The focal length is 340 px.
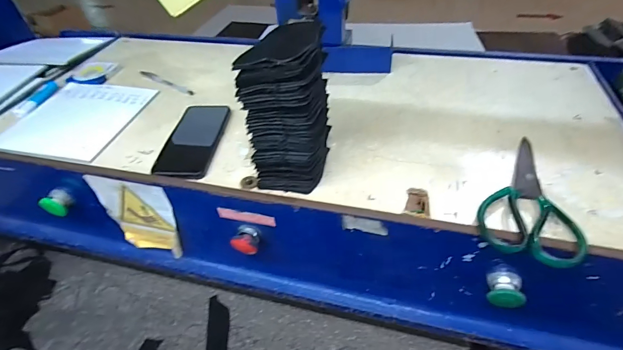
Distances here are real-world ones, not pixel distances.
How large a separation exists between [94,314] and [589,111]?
92.2cm

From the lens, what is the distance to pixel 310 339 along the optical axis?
60.1 cm

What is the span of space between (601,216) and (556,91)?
0.875 feet

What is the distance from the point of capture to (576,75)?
57.4 cm

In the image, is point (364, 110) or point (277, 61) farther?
point (364, 110)

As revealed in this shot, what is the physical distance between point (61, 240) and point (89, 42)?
0.542m

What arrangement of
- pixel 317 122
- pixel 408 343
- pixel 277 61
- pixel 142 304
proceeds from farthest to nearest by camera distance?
pixel 142 304 → pixel 408 343 → pixel 317 122 → pixel 277 61

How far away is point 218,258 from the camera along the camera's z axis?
54.6 cm

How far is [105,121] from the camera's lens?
21.88 inches

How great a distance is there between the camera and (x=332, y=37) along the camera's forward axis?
23.23 inches

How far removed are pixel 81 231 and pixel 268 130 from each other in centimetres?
46.9

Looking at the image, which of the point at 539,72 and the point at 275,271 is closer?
the point at 275,271

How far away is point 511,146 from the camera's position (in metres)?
0.460

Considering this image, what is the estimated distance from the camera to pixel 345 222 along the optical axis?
0.399 m

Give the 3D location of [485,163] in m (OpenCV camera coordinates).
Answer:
(0.229, -0.016, 0.443)

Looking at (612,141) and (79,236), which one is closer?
(612,141)

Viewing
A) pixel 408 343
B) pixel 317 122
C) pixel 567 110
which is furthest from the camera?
pixel 408 343

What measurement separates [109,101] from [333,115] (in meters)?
0.398

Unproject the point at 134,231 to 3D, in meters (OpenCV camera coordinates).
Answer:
(-0.295, 0.093, 0.561)

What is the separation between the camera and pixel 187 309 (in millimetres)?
655

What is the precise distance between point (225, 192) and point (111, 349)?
0.425m

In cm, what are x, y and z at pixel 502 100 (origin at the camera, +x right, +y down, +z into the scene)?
(31.3, -12.2, 55.2)

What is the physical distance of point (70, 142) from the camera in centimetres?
51.9
